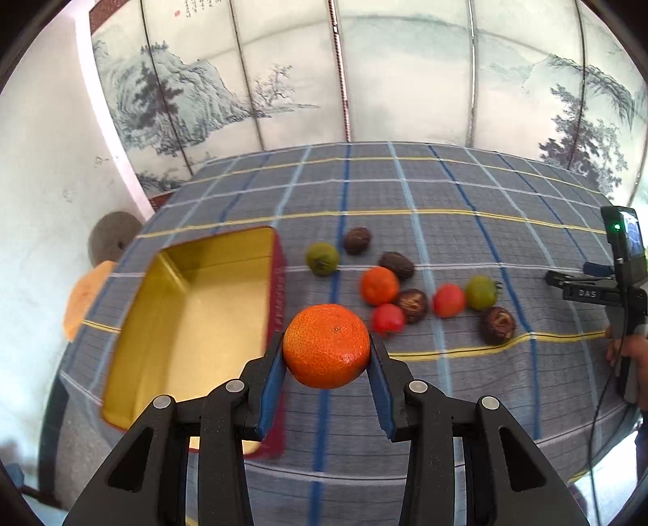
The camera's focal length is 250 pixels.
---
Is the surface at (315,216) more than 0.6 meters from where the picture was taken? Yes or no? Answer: no
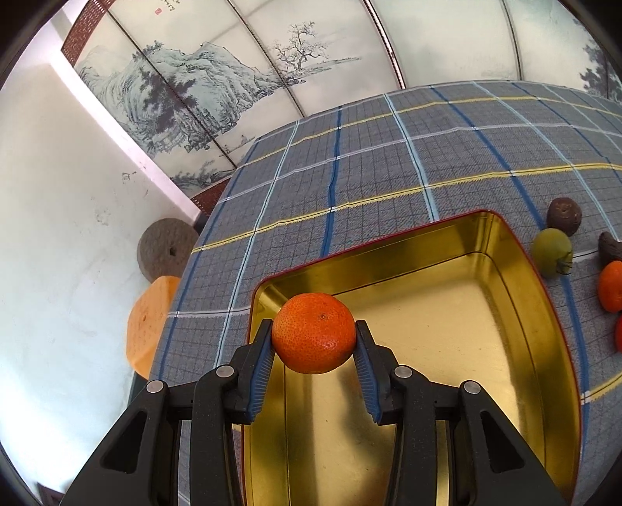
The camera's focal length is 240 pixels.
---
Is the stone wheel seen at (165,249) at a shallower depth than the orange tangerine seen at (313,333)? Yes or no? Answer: no
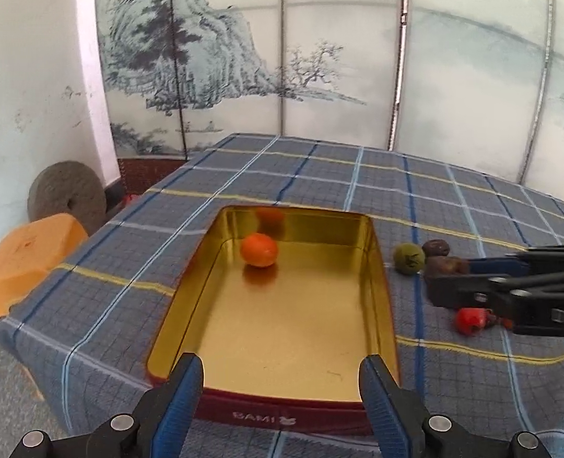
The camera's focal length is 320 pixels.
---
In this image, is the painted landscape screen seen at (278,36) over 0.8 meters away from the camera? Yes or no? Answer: yes
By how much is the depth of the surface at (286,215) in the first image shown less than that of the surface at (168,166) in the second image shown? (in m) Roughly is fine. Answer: 0.86 meters
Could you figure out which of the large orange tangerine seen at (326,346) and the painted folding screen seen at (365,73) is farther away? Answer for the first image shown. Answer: the painted folding screen
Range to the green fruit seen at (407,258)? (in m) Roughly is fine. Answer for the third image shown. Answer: ~0.34 meters
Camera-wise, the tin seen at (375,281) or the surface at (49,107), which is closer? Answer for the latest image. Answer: the tin seen at (375,281)
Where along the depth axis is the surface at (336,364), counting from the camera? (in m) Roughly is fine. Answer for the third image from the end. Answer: ~0.10 meters
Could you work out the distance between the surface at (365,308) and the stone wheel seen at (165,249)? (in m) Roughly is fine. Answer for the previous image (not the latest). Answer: ~1.45 meters
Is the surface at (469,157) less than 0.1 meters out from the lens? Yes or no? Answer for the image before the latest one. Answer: no
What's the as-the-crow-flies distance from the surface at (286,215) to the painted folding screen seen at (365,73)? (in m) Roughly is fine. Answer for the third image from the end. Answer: ~0.71 meters
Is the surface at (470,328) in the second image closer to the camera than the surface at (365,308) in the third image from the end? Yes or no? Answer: yes
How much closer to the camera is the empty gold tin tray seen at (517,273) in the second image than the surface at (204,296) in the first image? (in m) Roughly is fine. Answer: 0.18 meters
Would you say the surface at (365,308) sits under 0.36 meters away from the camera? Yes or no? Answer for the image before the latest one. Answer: yes
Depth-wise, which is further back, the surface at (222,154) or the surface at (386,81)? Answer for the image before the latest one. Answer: the surface at (222,154)
